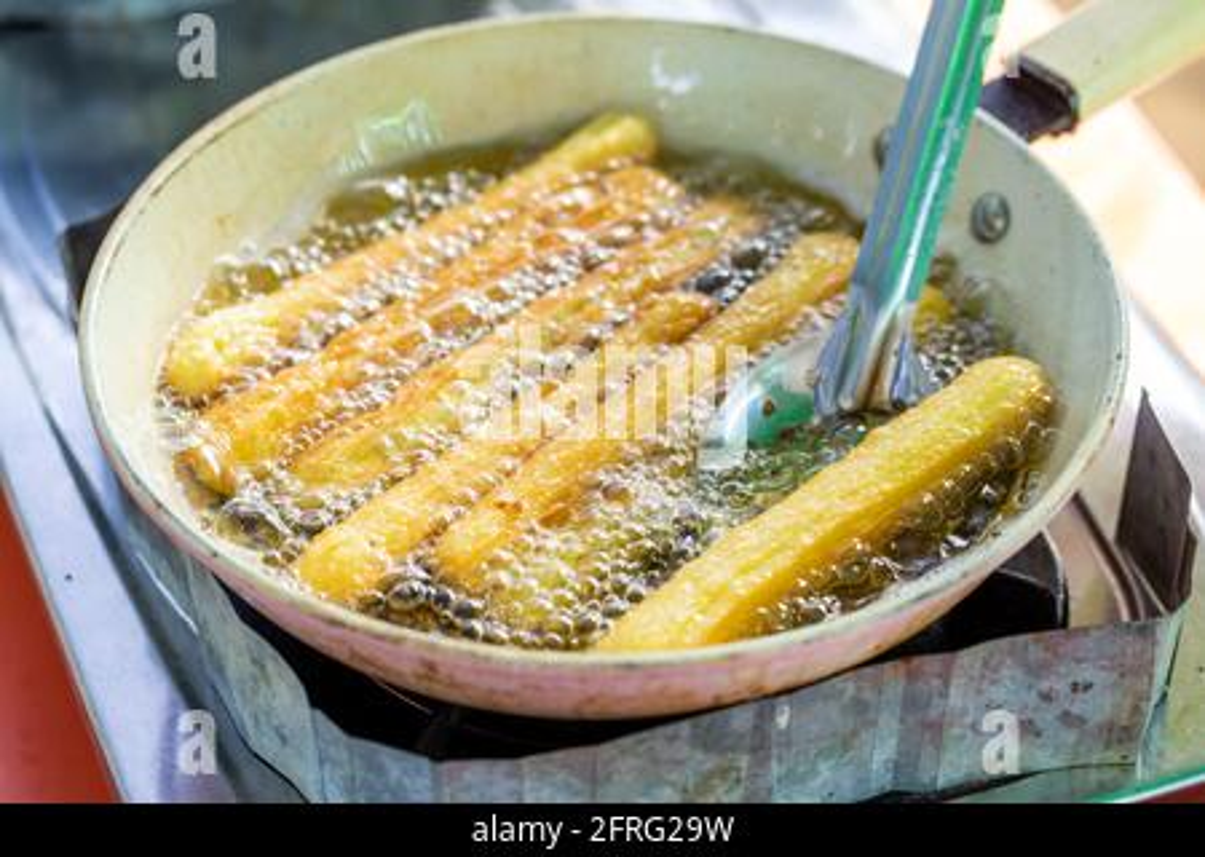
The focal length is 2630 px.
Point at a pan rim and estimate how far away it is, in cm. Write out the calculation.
Pixel: (571, 657)
Endpoints: (81, 336), (1085, 464)
Size in the image = sqrt((1085 - 81)^2 + (464 - 336)^2) = 1012 px
Real size: about 23.0 cm
Depth = focal length * real size / size in the image = 2630 * 23.0 / 1012 = 59.8 cm
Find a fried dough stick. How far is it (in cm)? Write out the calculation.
Pixel: (408, 333)
Endpoints: (188, 461), (665, 178)
Size in the image = sqrt((665 - 188)^2 + (461 - 178)^2) = 555 px
Real size: about 14.8 cm
Depth = focal length * real size / size in the image = 2630 * 14.8 / 555 = 70.1 cm
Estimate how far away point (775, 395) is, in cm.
68.6
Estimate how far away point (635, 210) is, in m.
0.757
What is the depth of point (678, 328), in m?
0.710
